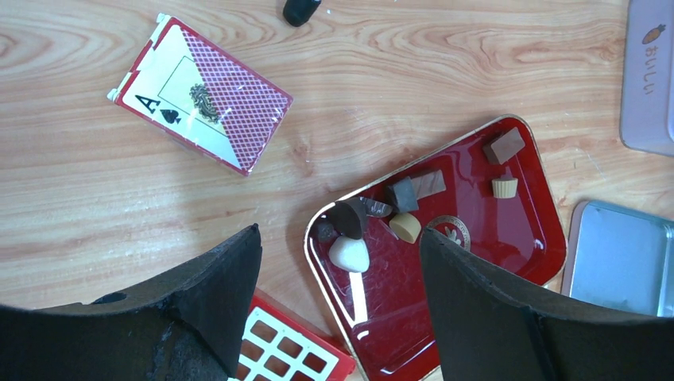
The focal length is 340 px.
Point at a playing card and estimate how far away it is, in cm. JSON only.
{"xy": [188, 87], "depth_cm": 21.5}
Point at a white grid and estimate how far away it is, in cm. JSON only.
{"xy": [258, 315], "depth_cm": 22.1}
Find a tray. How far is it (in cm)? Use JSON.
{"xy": [509, 229], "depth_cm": 33.5}
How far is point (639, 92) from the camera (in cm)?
37.8
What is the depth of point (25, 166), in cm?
20.3
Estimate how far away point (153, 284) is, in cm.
8.4
